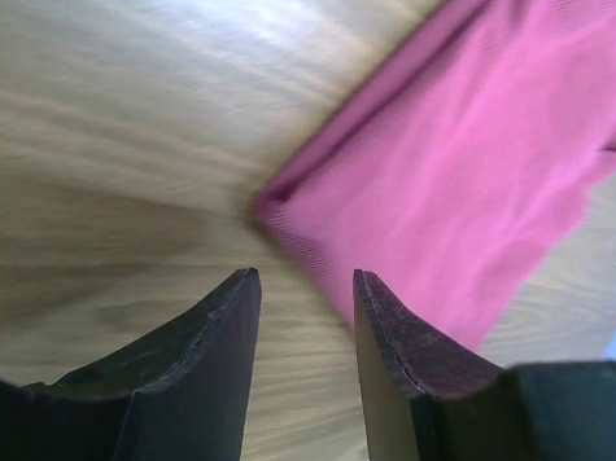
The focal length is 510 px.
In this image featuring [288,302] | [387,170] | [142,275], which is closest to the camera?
[142,275]

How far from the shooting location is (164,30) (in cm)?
12.2

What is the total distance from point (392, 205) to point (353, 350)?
0.310 feet

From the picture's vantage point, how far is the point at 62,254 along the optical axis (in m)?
0.133

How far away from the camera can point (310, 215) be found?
165 millimetres

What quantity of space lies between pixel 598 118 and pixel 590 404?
0.251 m

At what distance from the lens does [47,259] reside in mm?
131

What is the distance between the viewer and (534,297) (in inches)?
15.28

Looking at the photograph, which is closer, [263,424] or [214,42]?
[214,42]

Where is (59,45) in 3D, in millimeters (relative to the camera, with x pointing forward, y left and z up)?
(110, 54, 40)

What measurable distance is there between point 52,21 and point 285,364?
6.20 inches

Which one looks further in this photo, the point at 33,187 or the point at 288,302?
the point at 288,302

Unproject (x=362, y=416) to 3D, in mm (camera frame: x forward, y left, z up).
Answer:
(290, -31, -106)

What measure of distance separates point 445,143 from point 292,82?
6.7 cm

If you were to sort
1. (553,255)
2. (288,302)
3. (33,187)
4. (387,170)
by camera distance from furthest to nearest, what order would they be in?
(553,255) → (288,302) → (387,170) → (33,187)

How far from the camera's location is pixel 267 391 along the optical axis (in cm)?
21.9

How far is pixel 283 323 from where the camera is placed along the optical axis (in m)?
0.205

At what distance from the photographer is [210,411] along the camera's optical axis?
93mm

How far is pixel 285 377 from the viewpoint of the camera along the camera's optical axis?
224 mm

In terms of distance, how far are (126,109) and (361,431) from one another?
24.0cm

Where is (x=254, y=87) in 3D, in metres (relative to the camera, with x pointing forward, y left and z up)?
(0.146, 0.015, 0.041)

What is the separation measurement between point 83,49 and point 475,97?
0.439 feet

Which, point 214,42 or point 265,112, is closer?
point 214,42
